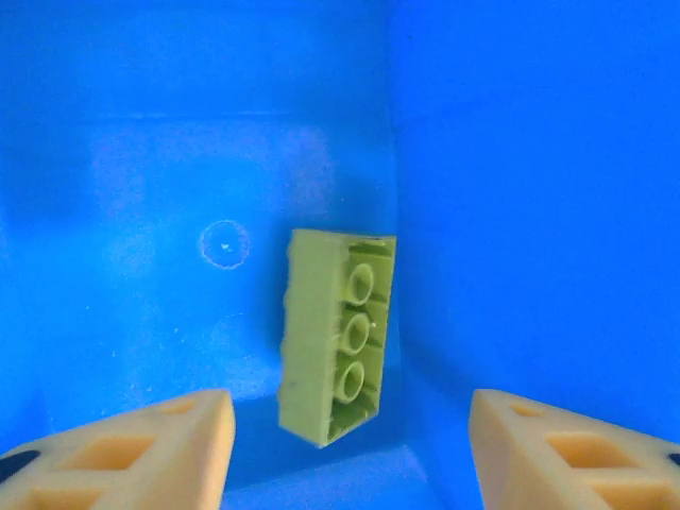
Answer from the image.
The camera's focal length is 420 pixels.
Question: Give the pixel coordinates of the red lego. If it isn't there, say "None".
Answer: None

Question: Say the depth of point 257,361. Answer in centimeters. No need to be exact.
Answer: The range from the camera to point 257,361 is 15 centimeters.

